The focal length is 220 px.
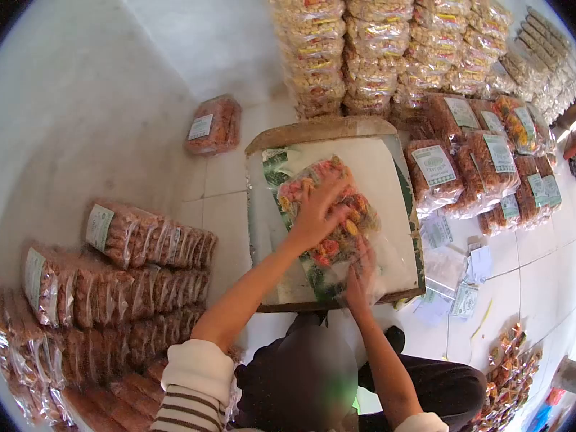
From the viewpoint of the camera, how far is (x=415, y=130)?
1.993 feet

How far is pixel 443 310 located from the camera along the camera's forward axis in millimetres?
515

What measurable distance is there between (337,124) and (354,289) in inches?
13.99

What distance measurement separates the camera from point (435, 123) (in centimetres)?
50.8

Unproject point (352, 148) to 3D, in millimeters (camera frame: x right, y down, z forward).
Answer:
(155, -165, 505)

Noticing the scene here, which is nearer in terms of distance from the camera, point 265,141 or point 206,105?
point 265,141

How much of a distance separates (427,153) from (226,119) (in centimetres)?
67.8

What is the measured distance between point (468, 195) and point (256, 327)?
2.353 feet

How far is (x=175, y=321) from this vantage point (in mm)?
500

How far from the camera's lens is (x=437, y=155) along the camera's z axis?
0.449m

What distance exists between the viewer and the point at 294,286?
1.527ft

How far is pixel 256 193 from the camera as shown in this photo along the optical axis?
522mm

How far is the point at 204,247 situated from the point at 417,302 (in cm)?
67.5

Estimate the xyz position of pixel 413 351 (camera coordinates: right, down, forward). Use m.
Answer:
(0.395, 0.419, 0.508)

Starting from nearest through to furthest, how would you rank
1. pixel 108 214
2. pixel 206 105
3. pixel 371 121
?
pixel 108 214 < pixel 371 121 < pixel 206 105

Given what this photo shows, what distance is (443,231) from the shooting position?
0.577 metres

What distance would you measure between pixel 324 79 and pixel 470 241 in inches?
26.68

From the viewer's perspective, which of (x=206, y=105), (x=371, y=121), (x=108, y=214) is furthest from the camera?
(x=206, y=105)

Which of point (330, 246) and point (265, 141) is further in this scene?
point (265, 141)

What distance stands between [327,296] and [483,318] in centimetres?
62.2

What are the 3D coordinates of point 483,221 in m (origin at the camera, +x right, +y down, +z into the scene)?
(0.680, 0.011, 0.542)

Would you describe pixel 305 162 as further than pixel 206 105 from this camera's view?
No

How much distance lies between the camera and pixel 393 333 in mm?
509
